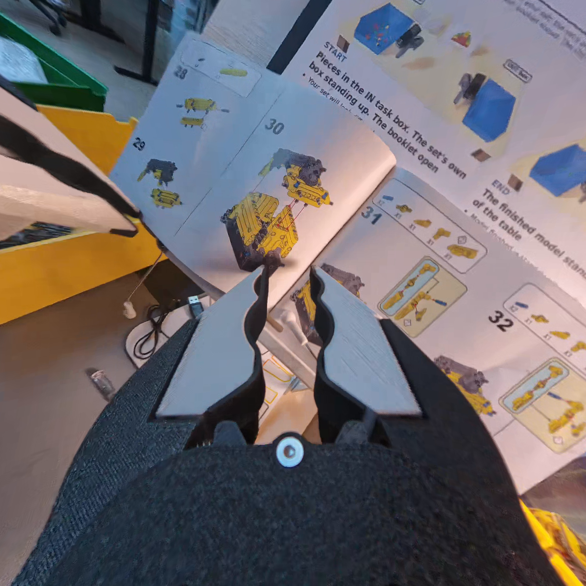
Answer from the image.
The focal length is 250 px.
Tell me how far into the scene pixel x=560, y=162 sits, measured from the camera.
The camera is 136 millimeters from pixel x=560, y=162.

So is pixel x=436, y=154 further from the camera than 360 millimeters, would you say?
No.

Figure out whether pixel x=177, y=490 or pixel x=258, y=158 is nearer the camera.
Pretty sure it's pixel x=177, y=490.

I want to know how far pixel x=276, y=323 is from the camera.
Roughly 172 millimeters.

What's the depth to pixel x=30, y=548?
It's roughly 166 millimeters from the lens.

